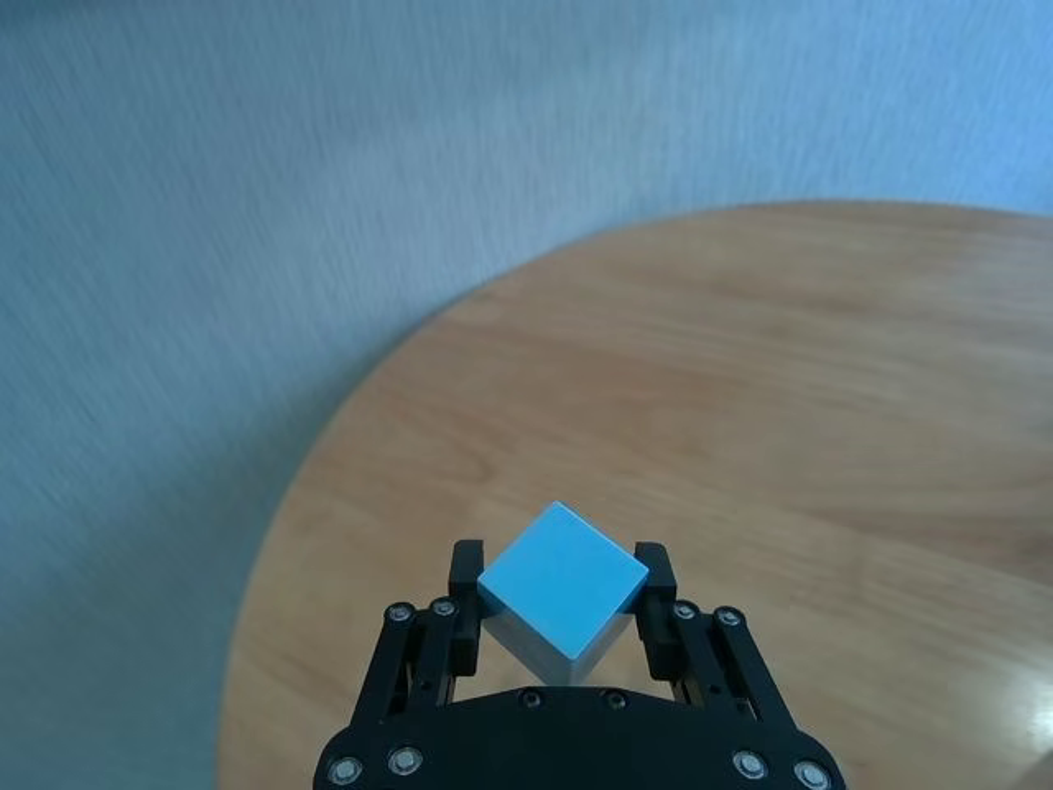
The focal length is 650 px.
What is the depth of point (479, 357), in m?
0.399
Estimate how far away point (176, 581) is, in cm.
44.3
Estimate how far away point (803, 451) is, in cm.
31.3
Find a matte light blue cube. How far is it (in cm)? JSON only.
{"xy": [561, 588], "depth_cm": 15.5}
